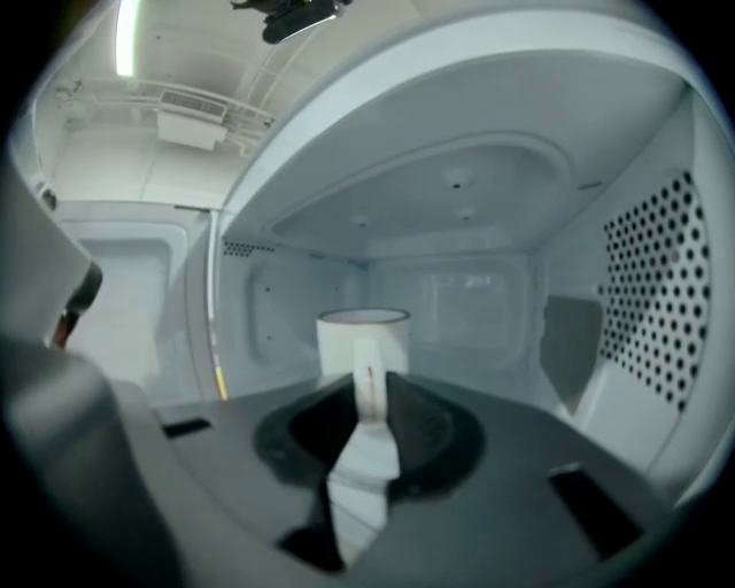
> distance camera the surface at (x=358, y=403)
9.8cm
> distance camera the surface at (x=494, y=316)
22.1cm
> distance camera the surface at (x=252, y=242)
16.6cm
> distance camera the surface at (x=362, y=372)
10.2cm
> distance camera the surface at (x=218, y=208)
13.6cm
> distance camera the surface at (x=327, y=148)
5.0cm
